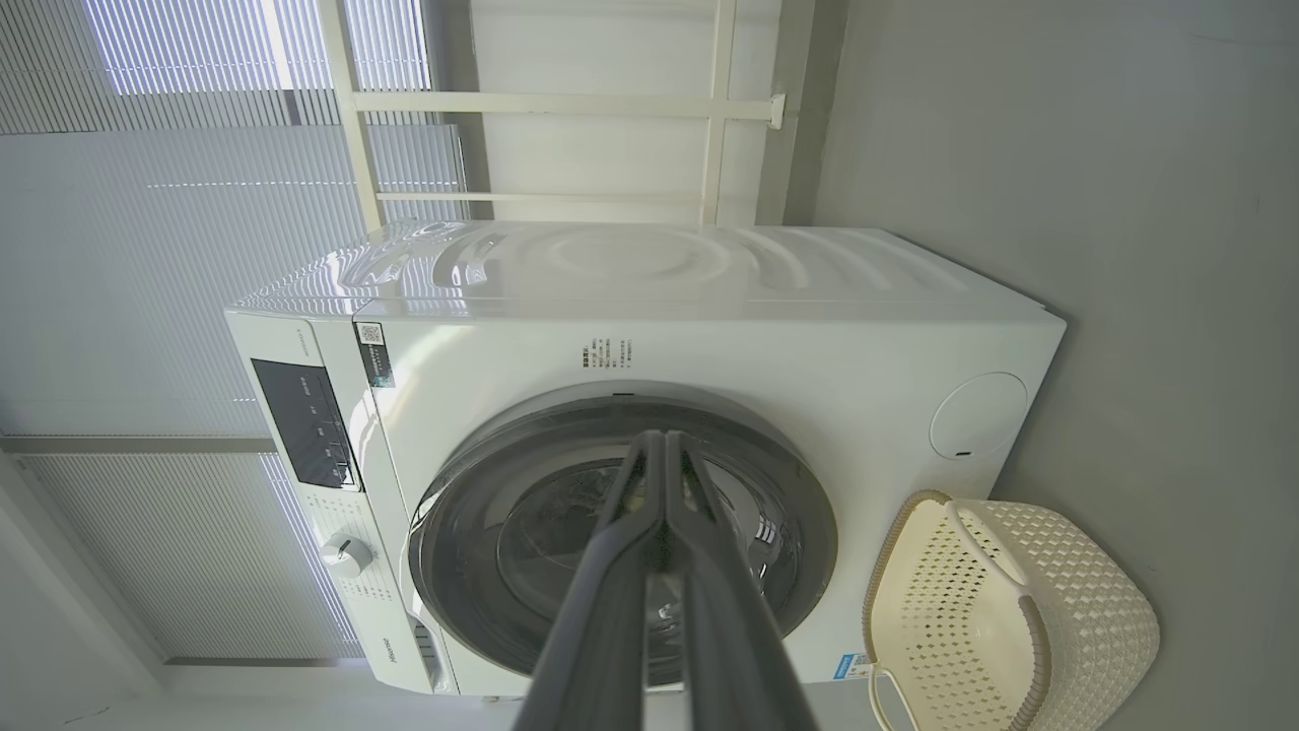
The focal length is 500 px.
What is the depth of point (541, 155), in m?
1.11
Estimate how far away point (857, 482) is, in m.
0.52
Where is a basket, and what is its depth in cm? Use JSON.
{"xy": [1030, 595], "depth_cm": 36.2}
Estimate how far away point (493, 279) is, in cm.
50.1
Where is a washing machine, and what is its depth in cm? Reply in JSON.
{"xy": [471, 351], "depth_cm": 42.9}
